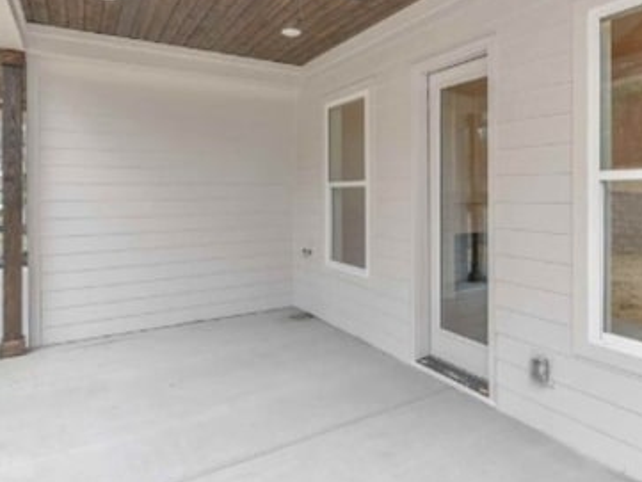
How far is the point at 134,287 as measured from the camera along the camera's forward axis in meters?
4.96

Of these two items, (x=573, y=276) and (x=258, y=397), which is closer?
(x=573, y=276)

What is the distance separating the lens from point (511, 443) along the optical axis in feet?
8.82

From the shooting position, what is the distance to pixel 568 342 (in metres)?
2.60

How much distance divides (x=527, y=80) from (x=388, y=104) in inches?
58.3

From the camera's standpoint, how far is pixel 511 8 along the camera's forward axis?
275cm

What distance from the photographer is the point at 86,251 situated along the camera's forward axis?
187 inches

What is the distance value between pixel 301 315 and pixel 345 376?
1.70 m

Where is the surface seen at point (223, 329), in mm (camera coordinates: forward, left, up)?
(4965, 896, -809)

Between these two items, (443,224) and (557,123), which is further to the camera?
(443,224)

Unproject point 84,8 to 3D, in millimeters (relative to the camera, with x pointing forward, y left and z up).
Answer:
(3871, 1801, 1798)

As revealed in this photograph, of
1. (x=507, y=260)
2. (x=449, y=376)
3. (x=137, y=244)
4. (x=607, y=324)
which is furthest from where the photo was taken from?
(x=137, y=244)

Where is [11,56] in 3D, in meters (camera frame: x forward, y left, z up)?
(4.23, 2.51, 1.53)

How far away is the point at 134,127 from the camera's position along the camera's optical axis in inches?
190

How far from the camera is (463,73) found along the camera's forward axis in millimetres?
3333

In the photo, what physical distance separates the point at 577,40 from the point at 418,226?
177 centimetres

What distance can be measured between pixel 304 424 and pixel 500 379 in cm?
118

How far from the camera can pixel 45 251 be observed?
15.0 feet

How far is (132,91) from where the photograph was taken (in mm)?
4784

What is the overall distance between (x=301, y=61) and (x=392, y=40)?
59.5 inches

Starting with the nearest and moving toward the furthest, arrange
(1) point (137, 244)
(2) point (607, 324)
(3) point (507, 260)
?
(2) point (607, 324) → (3) point (507, 260) → (1) point (137, 244)

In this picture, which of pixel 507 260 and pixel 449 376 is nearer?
pixel 507 260

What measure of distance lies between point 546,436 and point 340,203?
2.82m
